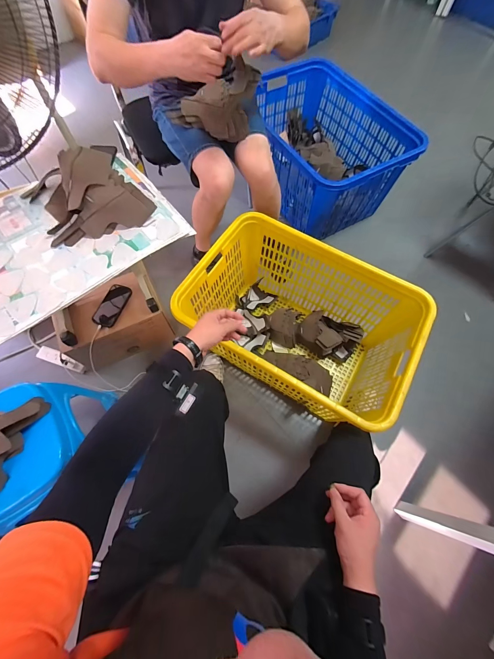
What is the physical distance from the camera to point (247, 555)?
495 mm

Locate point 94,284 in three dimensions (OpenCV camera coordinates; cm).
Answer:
(-35.5, -10.6, 65.5)

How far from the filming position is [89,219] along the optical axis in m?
0.694

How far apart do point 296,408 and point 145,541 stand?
0.775m

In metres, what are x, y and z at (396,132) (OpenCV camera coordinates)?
(0.717, -0.940, 1.347)

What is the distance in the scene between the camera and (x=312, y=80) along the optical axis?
162.3 centimetres

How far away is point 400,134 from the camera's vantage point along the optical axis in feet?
4.406

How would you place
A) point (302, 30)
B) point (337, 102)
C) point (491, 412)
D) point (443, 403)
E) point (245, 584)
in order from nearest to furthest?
1. point (245, 584)
2. point (302, 30)
3. point (491, 412)
4. point (443, 403)
5. point (337, 102)

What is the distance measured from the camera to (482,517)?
0.921 meters

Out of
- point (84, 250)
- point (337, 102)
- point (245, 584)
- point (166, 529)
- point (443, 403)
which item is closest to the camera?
point (245, 584)

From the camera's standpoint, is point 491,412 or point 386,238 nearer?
point 491,412

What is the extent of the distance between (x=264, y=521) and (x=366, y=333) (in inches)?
34.59

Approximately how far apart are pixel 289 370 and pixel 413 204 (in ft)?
4.202

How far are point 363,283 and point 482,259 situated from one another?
3.358ft

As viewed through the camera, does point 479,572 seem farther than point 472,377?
No

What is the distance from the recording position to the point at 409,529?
0.966 m

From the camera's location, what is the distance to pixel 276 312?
4.124ft

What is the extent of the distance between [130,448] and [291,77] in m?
1.983

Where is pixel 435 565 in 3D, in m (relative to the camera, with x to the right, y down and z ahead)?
(0.622, 0.778, 0.929)

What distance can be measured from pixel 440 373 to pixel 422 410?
0.215 metres

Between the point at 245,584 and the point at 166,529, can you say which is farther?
the point at 166,529

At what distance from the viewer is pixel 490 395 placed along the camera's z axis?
3.955 feet

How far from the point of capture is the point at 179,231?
2.341 feet
